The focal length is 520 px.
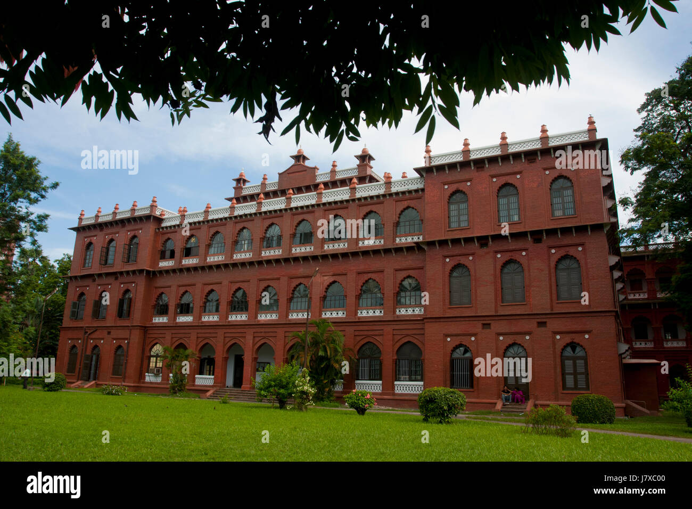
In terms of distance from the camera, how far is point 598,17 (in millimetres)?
3932

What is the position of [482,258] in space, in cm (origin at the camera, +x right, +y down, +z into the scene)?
(672, 20, 2564)

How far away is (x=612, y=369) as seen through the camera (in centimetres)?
2186

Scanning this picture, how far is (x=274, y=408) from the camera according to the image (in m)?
22.7

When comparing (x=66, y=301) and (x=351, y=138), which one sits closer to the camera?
(x=351, y=138)

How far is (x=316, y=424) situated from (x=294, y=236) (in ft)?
58.6

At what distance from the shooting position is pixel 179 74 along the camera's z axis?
13.7 feet

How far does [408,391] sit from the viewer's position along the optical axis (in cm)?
2623

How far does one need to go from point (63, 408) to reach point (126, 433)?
7896 millimetres

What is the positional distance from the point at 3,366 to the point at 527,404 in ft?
104

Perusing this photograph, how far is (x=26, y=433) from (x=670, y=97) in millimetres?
28161

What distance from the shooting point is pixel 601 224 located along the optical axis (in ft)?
76.2

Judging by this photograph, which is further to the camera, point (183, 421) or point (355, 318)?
point (355, 318)

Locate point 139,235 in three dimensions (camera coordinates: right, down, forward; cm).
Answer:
(-1474, -138, 3697)

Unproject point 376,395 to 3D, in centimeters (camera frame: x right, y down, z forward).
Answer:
(155, 726, 2677)

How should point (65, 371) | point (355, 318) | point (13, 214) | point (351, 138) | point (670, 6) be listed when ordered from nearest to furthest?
1. point (670, 6)
2. point (351, 138)
3. point (13, 214)
4. point (355, 318)
5. point (65, 371)

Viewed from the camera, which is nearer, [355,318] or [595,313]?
[595,313]

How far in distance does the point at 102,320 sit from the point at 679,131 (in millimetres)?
36771

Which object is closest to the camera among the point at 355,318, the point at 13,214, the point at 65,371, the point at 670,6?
the point at 670,6

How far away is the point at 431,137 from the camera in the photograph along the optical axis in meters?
4.18

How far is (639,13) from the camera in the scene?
3920mm

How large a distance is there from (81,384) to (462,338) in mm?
26294

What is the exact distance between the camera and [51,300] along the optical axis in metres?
45.2
